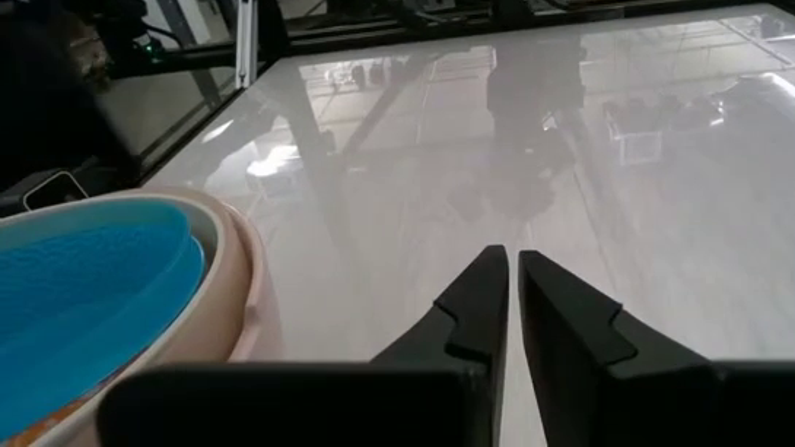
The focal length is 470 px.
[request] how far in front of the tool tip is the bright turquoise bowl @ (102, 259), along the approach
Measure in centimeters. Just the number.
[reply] 8.3
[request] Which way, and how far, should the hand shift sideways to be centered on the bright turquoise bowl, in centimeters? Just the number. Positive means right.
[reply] -16.8
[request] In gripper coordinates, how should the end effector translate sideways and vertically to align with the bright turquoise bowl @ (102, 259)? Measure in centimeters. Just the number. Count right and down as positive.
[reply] [-16.8, 4.5]
